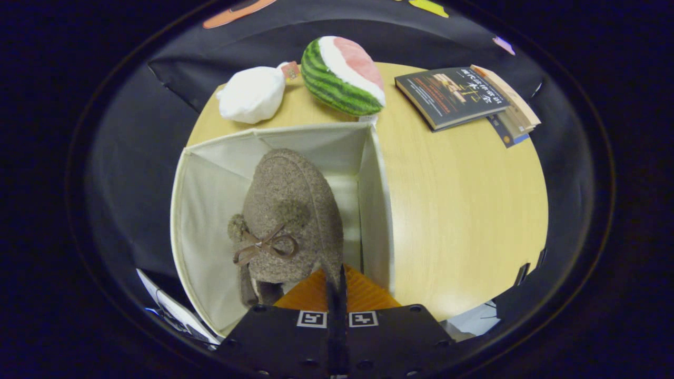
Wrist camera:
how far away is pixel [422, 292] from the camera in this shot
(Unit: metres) 0.230 m.
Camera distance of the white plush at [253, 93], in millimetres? 230 mm.
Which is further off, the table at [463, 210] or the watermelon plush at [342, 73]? The table.
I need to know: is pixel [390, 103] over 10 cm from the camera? Yes.
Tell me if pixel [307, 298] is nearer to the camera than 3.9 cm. No.
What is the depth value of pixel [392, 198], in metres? 0.272 m.
